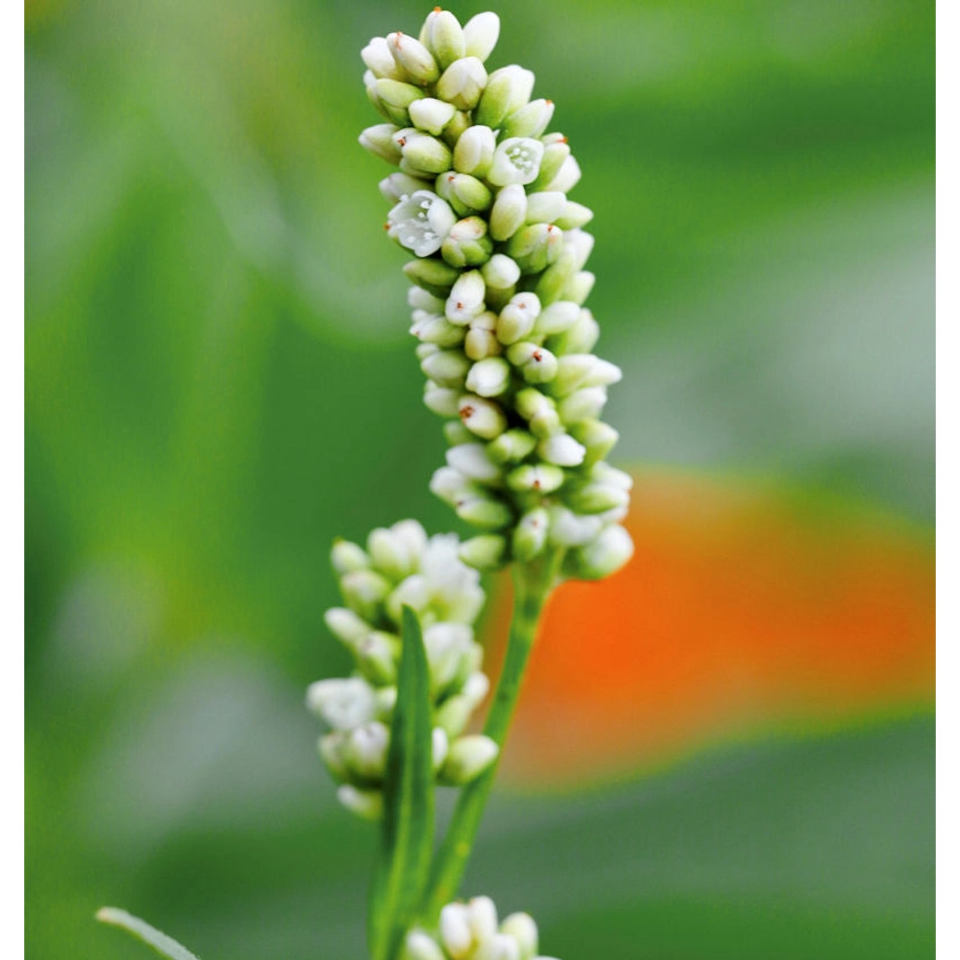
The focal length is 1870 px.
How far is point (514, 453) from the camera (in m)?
0.100
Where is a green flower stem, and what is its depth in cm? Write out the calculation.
Position in the image: (495, 728)
Edges: (431, 923), (549, 552)
Size in the image = √((549 − 431)² + (923 − 552)²) = 389 px
Actual size ≈ 2.2 cm
Depth = focal length × actual size / size in the image = 1870 × 2.2 / 389 = 10.6 cm
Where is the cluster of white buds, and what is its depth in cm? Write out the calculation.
Position in the image: (498, 296)
Edges: (433, 11), (571, 576)
Size in the image = √((571 − 433)² + (576 − 11)²) = 582 px
Actual size ≈ 3.1 cm
Depth = focal length × actual size / size in the image = 1870 × 3.1 / 582 = 10.0 cm
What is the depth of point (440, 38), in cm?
9.6
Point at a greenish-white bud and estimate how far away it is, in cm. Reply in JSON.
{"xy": [583, 374], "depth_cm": 10.0}
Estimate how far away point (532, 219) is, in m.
0.097
